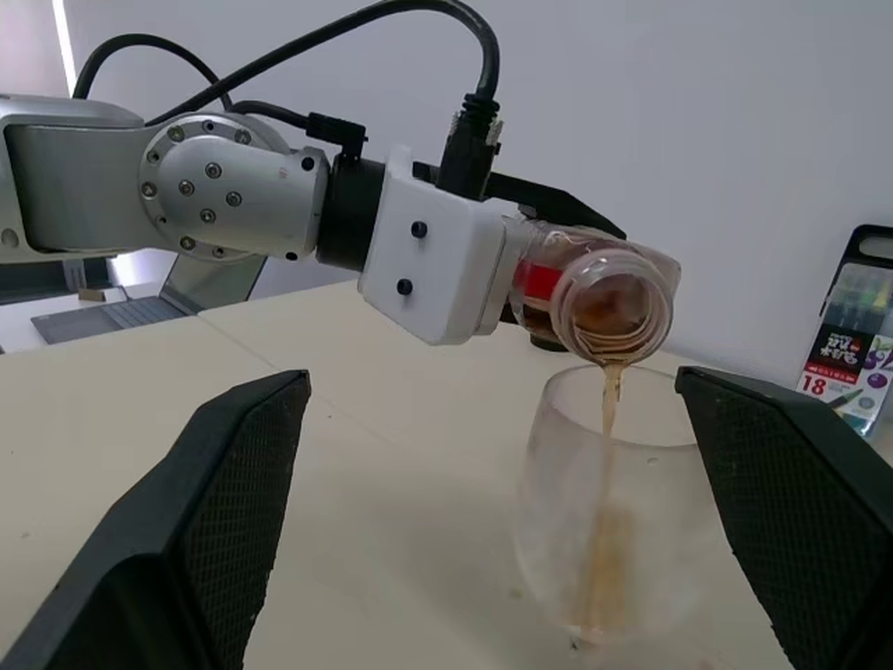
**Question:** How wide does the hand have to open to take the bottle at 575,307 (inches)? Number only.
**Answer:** 2.2

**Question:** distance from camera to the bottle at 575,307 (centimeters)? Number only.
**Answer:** 19.7

